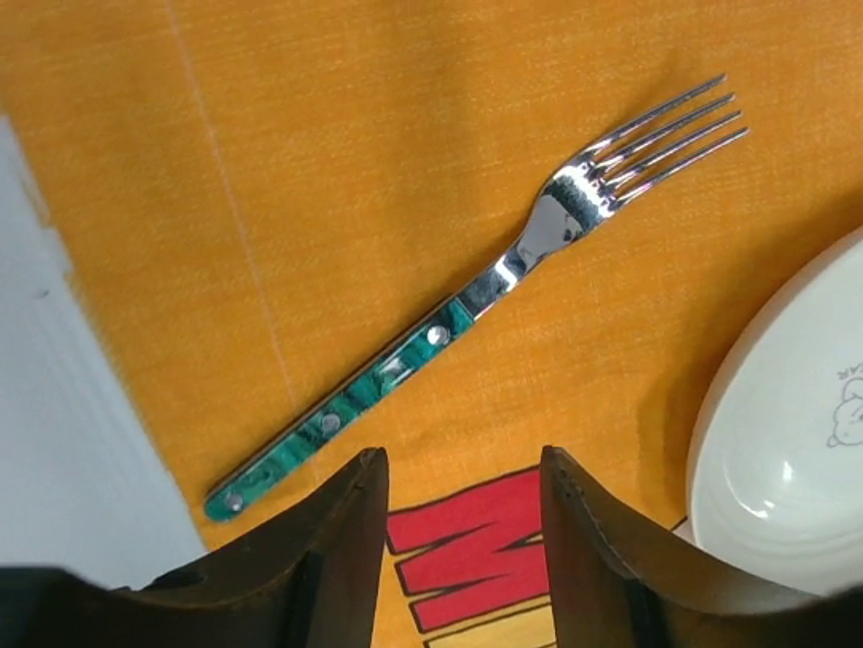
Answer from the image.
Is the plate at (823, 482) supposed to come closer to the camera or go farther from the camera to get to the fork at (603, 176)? Closer.
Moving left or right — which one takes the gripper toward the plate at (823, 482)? Right.
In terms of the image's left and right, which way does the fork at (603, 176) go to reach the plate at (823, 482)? Right.
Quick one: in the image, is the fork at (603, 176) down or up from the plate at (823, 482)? Up.
